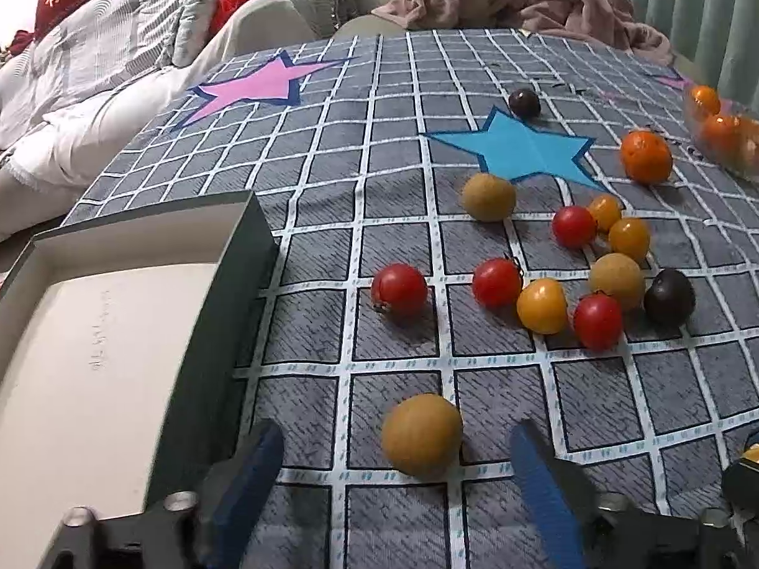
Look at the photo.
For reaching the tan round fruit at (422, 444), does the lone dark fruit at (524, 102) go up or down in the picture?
down
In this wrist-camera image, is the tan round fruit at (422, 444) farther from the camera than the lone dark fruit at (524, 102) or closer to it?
closer
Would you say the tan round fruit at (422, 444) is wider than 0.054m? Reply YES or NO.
NO
